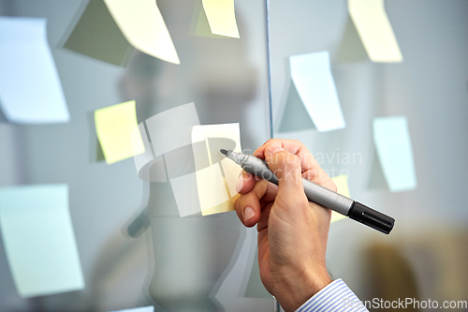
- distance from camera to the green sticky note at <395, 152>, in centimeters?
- 28.6cm
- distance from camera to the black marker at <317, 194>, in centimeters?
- 21.4cm
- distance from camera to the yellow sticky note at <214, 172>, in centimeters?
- 23.7cm
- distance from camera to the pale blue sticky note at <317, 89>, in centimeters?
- 27.0cm
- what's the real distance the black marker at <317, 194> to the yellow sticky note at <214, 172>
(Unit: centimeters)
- 8.1cm
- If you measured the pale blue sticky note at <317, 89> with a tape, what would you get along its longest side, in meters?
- 0.073m
